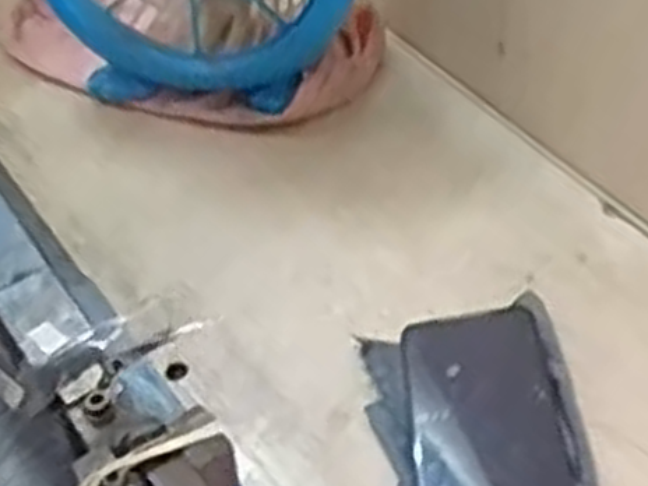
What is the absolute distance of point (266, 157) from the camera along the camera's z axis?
0.776m

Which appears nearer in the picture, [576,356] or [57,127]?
[576,356]

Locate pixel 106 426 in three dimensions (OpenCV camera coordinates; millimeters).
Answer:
(-82, 69, 440)

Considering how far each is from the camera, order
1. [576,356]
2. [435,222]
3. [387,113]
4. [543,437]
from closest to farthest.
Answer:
[543,437] < [576,356] < [435,222] < [387,113]

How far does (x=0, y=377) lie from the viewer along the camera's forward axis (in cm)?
46.4

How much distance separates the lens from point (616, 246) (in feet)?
2.305

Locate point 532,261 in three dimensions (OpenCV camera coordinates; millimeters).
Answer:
(132, 12, 702)

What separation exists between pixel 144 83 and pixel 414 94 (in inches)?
7.91

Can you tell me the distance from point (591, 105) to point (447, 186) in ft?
0.357

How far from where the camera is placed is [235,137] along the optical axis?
795 mm

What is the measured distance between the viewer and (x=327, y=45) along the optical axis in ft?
2.589

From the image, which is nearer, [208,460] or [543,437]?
[208,460]

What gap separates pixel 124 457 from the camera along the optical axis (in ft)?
1.373

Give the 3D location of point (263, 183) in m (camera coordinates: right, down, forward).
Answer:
(-0.040, -0.040, 0.752)

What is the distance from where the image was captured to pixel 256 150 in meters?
0.781

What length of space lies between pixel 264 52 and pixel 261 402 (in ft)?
0.936

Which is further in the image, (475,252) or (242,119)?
(242,119)

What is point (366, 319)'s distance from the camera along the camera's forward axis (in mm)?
678

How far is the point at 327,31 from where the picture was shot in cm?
77.3

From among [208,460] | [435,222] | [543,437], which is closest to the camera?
[208,460]

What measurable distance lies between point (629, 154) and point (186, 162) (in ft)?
0.975

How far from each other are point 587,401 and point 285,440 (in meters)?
0.168

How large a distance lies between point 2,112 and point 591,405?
1.527ft
